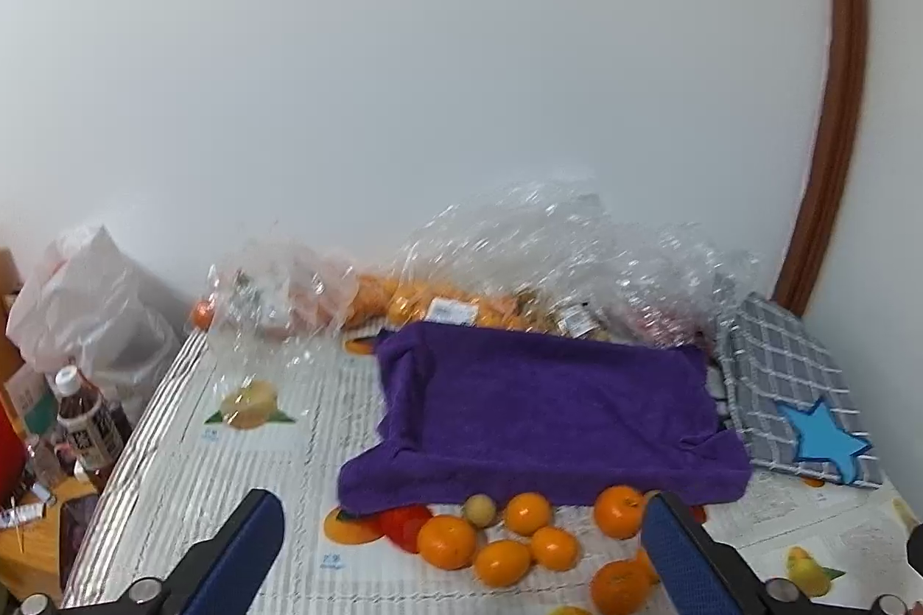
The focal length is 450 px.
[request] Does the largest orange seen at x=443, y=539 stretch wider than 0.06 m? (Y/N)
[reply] N
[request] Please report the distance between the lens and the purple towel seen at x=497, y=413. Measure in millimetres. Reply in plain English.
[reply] The purple towel seen at x=497, y=413 appears at a camera distance of 434 mm.
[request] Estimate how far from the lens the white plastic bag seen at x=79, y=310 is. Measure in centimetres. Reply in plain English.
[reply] Along the camera's viewing axis, the white plastic bag seen at x=79, y=310 is 39.6 cm out.
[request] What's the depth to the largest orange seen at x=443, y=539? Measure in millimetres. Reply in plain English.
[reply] The camera is separated from the largest orange seen at x=443, y=539 by 289 mm.
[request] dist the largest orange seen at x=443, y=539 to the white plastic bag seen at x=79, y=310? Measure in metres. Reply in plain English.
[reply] As the crow flies, the largest orange seen at x=443, y=539 to the white plastic bag seen at x=79, y=310 is 0.496 m.
